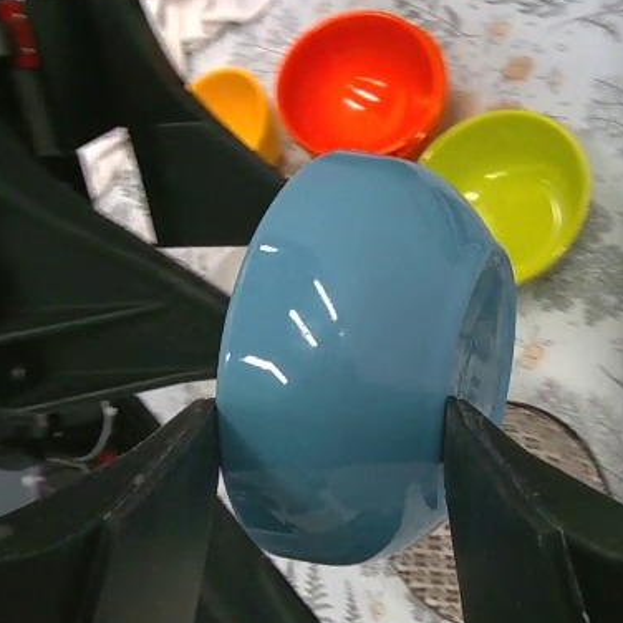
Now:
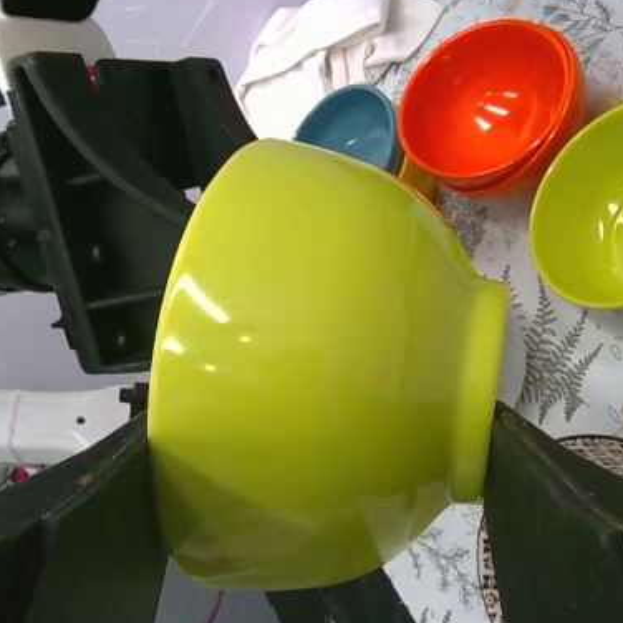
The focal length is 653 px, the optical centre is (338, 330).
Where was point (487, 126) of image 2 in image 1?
[357, 109]
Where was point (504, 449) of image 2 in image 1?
on the gripper
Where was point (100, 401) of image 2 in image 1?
out of view
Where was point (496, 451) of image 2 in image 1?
on the gripper
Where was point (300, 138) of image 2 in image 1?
hidden
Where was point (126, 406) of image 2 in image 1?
out of view
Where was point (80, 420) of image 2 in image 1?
out of view
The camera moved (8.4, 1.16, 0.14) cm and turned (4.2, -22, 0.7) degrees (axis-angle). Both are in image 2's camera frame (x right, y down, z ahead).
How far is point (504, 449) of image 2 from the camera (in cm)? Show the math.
Same point in image 1: it moves with the camera, so can't triangulate
Depth by eye: about 12.0 cm
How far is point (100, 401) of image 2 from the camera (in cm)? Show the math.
Same point in image 1: out of view, so can't triangulate
Depth by eye: about 51.8 cm
